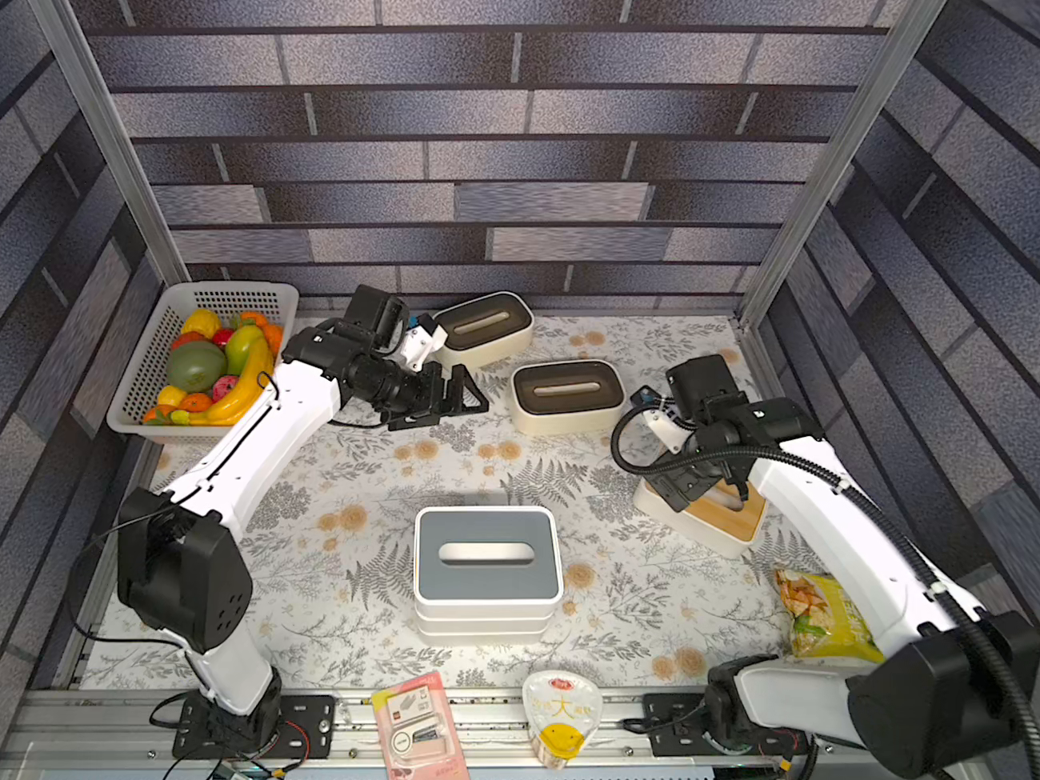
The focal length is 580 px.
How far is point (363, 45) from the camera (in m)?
0.866
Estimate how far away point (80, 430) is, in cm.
88.9
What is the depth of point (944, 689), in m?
0.391
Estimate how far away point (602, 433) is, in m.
1.055
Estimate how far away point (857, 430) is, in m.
0.948
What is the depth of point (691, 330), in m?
1.214
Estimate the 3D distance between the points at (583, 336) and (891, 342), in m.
0.506
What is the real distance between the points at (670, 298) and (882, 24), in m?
0.567
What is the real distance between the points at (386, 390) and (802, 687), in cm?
51.5
